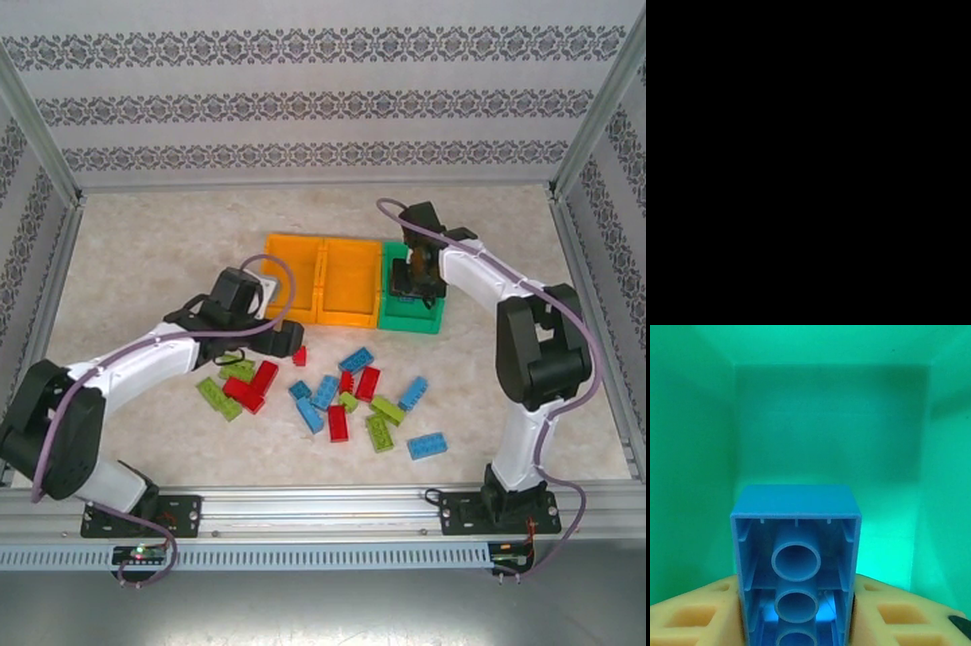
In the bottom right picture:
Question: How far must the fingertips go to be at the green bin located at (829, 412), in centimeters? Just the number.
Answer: 8.6

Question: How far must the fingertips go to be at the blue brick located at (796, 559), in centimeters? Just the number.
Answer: 2.0

